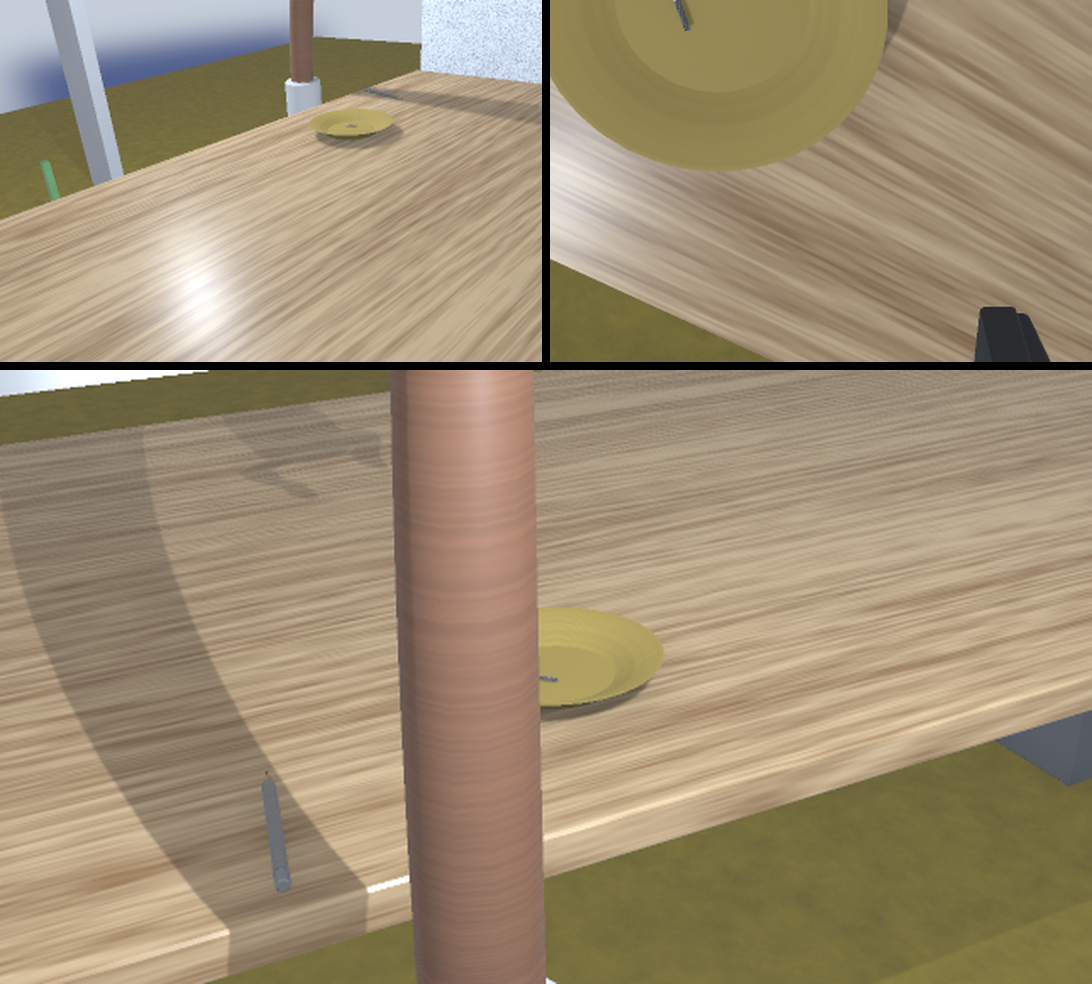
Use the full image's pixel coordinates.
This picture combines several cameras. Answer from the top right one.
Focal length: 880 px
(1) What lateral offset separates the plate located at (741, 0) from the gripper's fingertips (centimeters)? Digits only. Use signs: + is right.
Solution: -2.5
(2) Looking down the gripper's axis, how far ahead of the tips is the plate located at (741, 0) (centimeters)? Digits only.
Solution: 27.8
